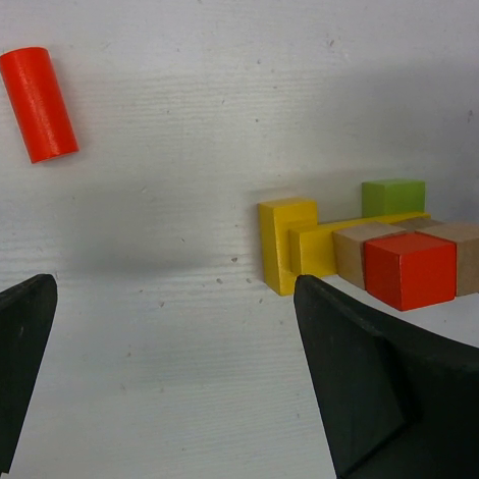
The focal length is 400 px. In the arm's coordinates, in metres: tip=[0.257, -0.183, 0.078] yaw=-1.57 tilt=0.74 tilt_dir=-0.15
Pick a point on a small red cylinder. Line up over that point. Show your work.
Small red cylinder: pixel (27, 66)
Spot straight below the gripper: (157, 263)
Gap right in the image ≈ -0.061 m
Gap up in the image ≈ 0.098 m
Image right, in the arm's axes = (cos(yaw), sin(yaw)) = (cos(-1.57), sin(-1.57)) = (0.001, -1.000)
Image up, in the arm's axes = (-sin(yaw), cos(yaw)) = (1.000, 0.001)
Move = gap right · image right + gap up · image up = -0.061 · (0.001, -1.000) + 0.098 · (1.000, 0.001) = (0.098, 0.061) m
Goal = tip + move = (0.257, -0.183) + (0.098, 0.061) = (0.355, -0.122) m
Distance to move = √(0.098² + 0.061²) = 0.115 m
Already lined up (within 0.02 m)? 0.115 ≥ 0.02, so no
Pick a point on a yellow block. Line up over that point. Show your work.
Yellow block: pixel (284, 214)
Spot straight below the gripper: (157, 263)
Gap right in the image ≈ 0.066 m
Gap up in the image ≈ 0.029 m
Image right, in the arm's axes = (cos(yaw), sin(yaw)) = (cos(-1.57), sin(-1.57)) = (0.001, -1.000)
Image up, in the arm's axes = (-sin(yaw), cos(yaw)) = (1.000, 0.001)
Move = gap right · image right + gap up · image up = 0.066 · (0.001, -1.000) + 0.029 · (1.000, 0.001) = (0.029, -0.066) m
Goal = tip + move = (0.257, -0.183) + (0.029, -0.066) = (0.286, -0.249) m
Distance to move = √(0.029² + (-0.066)²) = 0.072 m
Already lined up (within 0.02 m)? 0.072 ≥ 0.02, so no
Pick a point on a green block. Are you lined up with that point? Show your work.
Green block: pixel (397, 196)
Spot straight below the gripper: (157, 263)
Gap right in the image ≈ 0.134 m
Gap up in the image ≈ 0.039 m
Image right, in the arm's axes = (cos(yaw), sin(yaw)) = (cos(-1.57), sin(-1.57)) = (0.001, -1.000)
Image up, in the arm's axes = (-sin(yaw), cos(yaw)) = (1.000, 0.001)
Move = gap right · image right + gap up · image up = 0.134 · (0.001, -1.000) + 0.039 · (1.000, 0.001) = (0.039, -0.134) m
Goal = tip + move = (0.257, -0.183) + (0.039, -0.134) = (0.296, -0.317) m
Distance to move = √(0.039² + (-0.134)²) = 0.140 m
Lined up (within 0.02 m)? 0.140 ≥ 0.02, so no
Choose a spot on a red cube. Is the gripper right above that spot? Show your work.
Red cube: pixel (412, 265)
Spot straight below the gripper: (157, 263)
Gap right in the image ≈ 0.099 m
Gap up in the image ≈ 0.011 m
Image right, in the arm's axes = (cos(yaw), sin(yaw)) = (cos(-1.57), sin(-1.57)) = (0.001, -1.000)
Image up, in the arm's axes = (-sin(yaw), cos(yaw)) = (1.000, 0.001)
Move = gap right · image right + gap up · image up = 0.099 · (0.001, -1.000) + 0.011 · (1.000, 0.001) = (0.011, -0.099) m
Goal = tip + move = (0.257, -0.183) + (0.011, -0.099) = (0.268, -0.282) m
Distance to move = √(0.011² + (-0.099)²) = 0.100 m
Lined up (within 0.02 m)? 0.100 ≥ 0.02, so no
